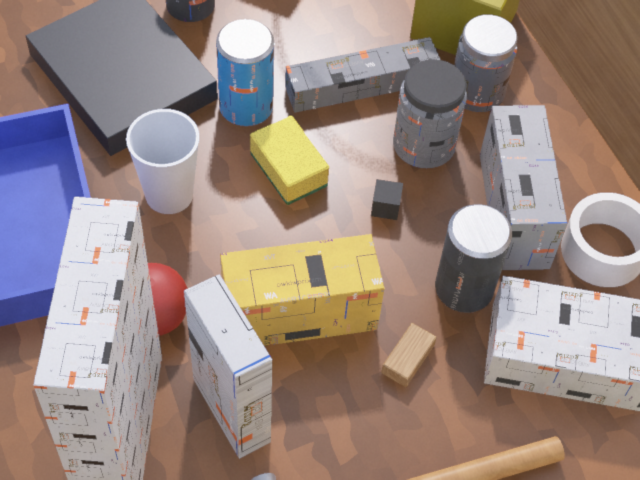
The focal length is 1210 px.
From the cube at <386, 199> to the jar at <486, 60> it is 0.7 feet.
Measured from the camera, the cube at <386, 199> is 4.5 feet away.
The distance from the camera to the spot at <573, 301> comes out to 4.1 feet.
